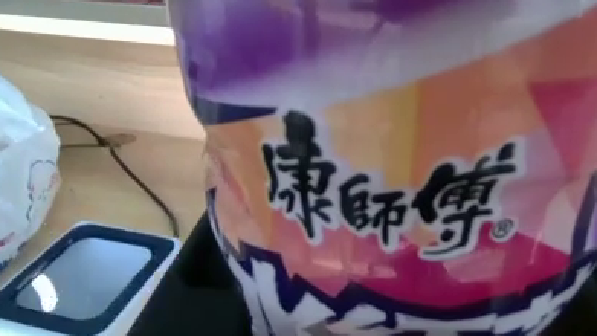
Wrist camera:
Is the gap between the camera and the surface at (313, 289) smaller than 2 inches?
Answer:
no
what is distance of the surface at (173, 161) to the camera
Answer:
602 millimeters
